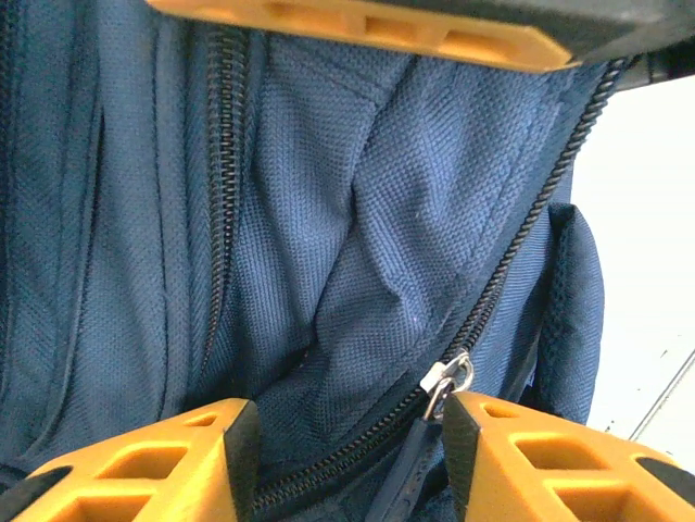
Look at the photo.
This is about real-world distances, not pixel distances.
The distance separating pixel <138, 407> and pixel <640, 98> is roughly 50 cm.
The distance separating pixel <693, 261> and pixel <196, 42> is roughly 44 cm.
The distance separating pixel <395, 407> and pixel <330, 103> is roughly 7 cm.
